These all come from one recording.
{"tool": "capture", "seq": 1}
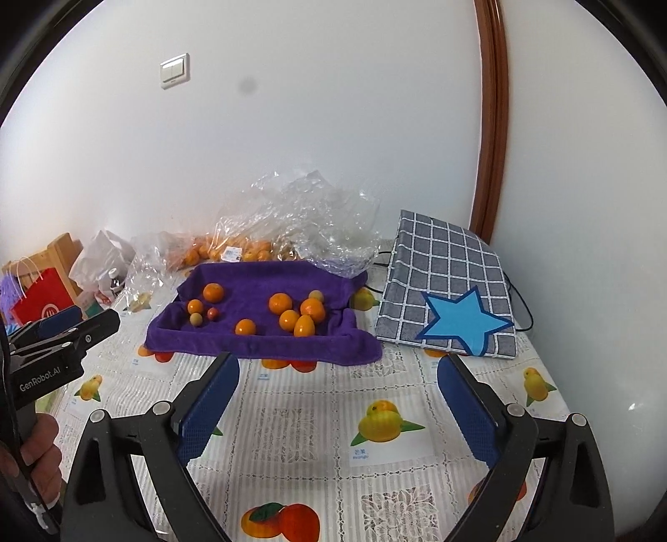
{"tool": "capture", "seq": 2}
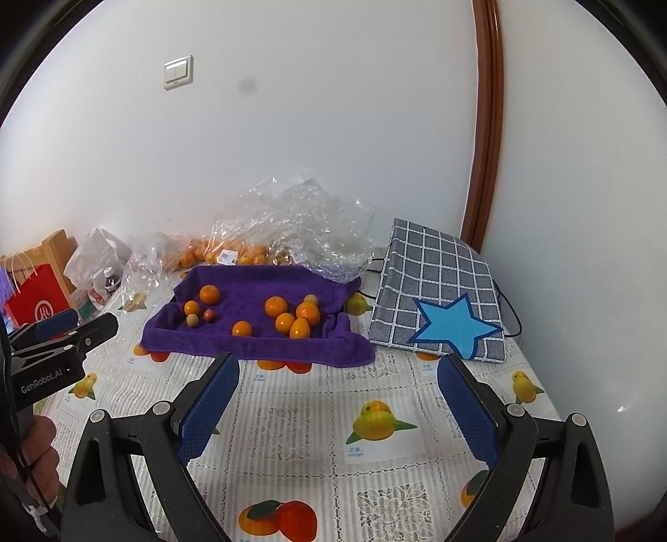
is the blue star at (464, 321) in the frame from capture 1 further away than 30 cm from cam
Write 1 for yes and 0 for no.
1
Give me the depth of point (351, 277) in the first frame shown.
Depth: 46.3 cm.
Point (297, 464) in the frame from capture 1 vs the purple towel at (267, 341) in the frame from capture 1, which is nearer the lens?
Point (297, 464) in the frame from capture 1 is nearer the lens.
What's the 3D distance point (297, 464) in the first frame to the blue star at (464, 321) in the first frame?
Roughly 32.3 cm.
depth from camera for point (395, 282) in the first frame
It's about 44.8 cm away.
